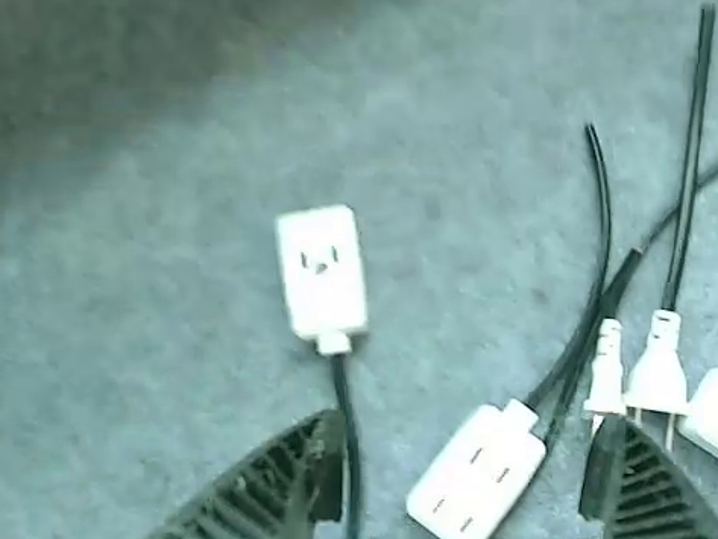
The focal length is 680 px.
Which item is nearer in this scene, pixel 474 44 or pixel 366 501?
pixel 366 501

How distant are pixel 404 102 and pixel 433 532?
0.180 m

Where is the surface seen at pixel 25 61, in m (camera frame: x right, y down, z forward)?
(-0.155, -0.096, 0.336)

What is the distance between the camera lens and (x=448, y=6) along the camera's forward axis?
317mm

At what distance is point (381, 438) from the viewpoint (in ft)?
0.879

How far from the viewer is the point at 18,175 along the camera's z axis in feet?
1.047

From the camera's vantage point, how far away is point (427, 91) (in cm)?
30.6

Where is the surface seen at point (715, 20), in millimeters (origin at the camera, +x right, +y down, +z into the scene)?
(157, -109, 300)

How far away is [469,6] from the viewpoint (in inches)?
12.42

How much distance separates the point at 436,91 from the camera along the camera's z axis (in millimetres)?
306

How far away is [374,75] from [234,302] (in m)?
0.119

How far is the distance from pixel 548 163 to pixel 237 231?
13.6 cm

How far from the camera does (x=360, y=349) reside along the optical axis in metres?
0.279

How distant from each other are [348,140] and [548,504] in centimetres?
17.3

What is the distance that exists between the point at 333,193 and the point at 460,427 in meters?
0.113

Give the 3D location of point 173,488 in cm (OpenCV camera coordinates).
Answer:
(-7.3, 8.7, 27.2)

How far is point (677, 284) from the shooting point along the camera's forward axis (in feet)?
0.883

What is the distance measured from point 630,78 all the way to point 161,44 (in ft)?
0.695

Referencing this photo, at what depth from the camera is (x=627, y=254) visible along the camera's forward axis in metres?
0.276
